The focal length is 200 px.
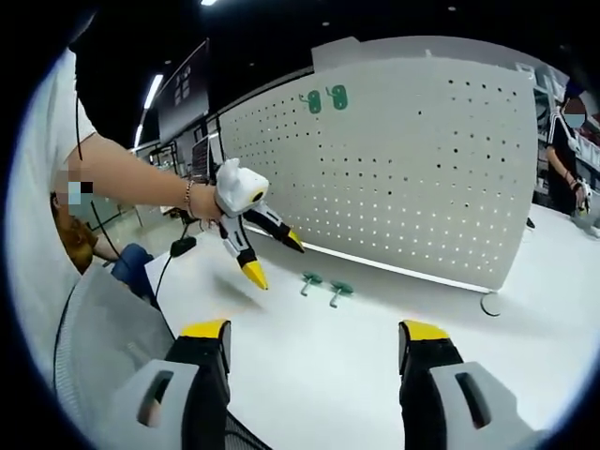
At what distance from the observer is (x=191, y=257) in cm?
49.2

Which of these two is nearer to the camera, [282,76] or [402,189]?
[402,189]

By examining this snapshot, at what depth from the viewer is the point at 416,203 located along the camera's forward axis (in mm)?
281

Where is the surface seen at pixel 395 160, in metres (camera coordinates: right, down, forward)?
(0.128, -0.107, 0.273)

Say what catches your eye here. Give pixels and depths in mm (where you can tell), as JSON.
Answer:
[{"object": "round disc", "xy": [489, 303]}, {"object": "grey pegboard mounting plate", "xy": [413, 168], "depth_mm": 259}, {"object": "person", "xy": [568, 149]}]

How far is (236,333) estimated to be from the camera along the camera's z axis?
0.867ft

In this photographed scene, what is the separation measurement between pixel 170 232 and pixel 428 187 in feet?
11.703

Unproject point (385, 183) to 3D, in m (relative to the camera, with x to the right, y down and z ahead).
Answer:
(0.120, -0.076, 0.298)

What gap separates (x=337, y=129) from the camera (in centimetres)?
30.5

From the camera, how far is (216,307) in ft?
1.043

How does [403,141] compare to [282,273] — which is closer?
[403,141]

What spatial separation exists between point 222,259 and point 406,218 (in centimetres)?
42.9

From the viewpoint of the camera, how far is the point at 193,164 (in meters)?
0.925

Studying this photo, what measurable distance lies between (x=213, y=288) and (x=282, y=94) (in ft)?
1.392

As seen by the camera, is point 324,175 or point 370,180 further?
point 324,175

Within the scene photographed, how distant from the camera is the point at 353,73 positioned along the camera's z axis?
23.7 cm

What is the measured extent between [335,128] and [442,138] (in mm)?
178

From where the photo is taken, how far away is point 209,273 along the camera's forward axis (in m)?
0.417
